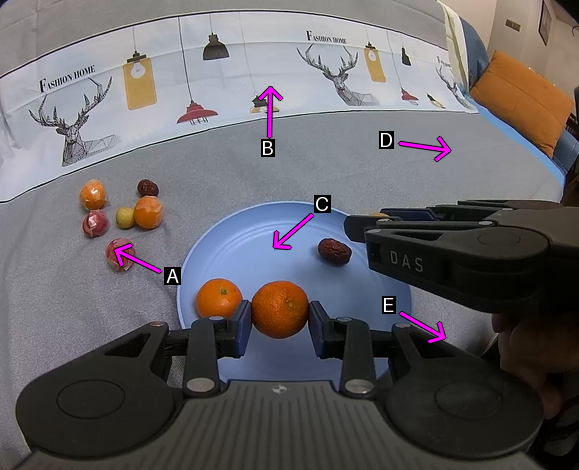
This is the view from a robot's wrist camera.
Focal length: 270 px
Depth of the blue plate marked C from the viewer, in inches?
approx. 11in
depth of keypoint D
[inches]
approx. 19in
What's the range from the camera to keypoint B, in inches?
approx. 21in
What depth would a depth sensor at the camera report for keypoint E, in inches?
approx. 8in
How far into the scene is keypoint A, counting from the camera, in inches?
approx. 9in
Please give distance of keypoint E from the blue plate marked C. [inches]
approx. 8in
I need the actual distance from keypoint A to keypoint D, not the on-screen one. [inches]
approx. 24in
